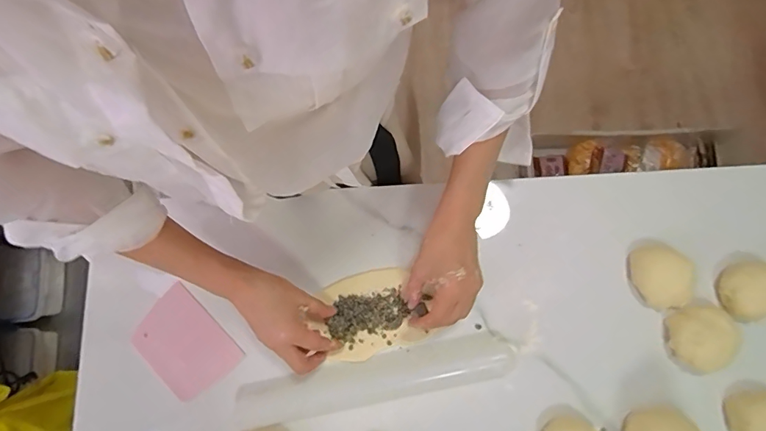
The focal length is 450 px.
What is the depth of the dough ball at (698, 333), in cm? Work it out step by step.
Edges: (664, 338), (741, 338)
Physical size ≈ 8.6 cm
Size in the image = 741 - 664 = 77 px
Distance from the camera = focal length × physical size / size in the image = 450 × 8.6 / 77 = 50.3 cm
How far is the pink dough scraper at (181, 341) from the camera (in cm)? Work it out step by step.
Edges: (154, 303), (221, 378)
Physical size ≈ 12.2 cm
Size in the image = √((221 - 154)² + (378 - 303)²) = 101 px
Distance from the camera = focal length × physical size / size in the image = 450 × 12.2 / 101 = 54.4 cm
